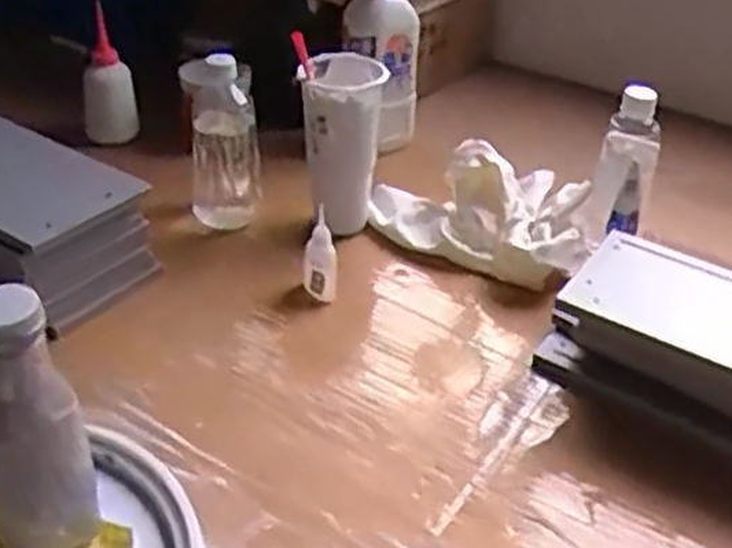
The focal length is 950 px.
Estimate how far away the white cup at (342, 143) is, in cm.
97.3
